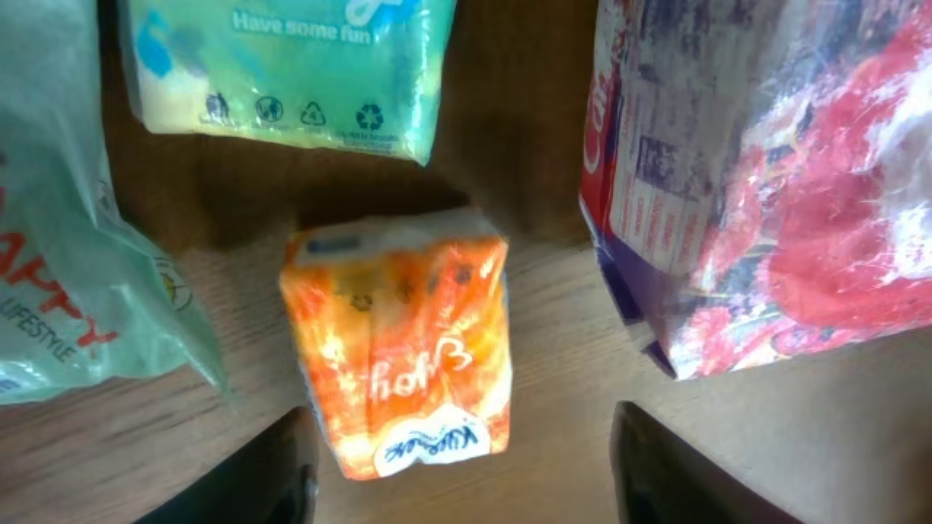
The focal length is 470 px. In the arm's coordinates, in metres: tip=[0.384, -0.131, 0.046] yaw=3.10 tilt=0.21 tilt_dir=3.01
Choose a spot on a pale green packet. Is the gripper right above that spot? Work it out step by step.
Pale green packet: at (302, 73)
Where the gripper would land: (443, 351)
Error right in the picture ≈ -0.025 m
Error up in the picture ≈ 0.066 m
Picture right, in the arm's axes = (cos(yaw), sin(yaw)) = (cos(3.10), sin(3.10)) = (-0.999, 0.042)
Picture up, in the arm's axes = (-sin(yaw), cos(yaw)) = (-0.042, -0.999)
Move = error right * picture right + error up * picture up = -0.025 * (-0.999, 0.042) + 0.066 * (-0.042, -0.999) = (0.022, -0.067) m
Goal = tip + move = (0.384, -0.131) + (0.022, -0.067) = (0.406, -0.198) m
Length of the move = sqrt(0.022^2 + (-0.067)^2) = 0.071 m
Lined up (within 0.02 m)? 0.071 >= 0.02, so no
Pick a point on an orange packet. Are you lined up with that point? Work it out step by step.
Orange packet: at (393, 281)
Where the gripper would land: (443, 351)
Error right in the picture ≈ -0.011 m
Error up in the picture ≈ 0.022 m
Picture right, in the arm's axes = (cos(yaw), sin(yaw)) = (cos(3.10), sin(3.10)) = (-0.999, 0.042)
Picture up, in the arm's axes = (-sin(yaw), cos(yaw)) = (-0.042, -0.999)
Move = error right * picture right + error up * picture up = -0.011 * (-0.999, 0.042) + 0.022 * (-0.042, -0.999) = (0.010, -0.022) m
Goal = tip + move = (0.384, -0.131) + (0.010, -0.022) = (0.394, -0.153) m
Length of the move = sqrt(0.010^2 + (-0.022)^2) = 0.024 m
Lined up (within 0.02 m)? 0.024 >= 0.02, so no
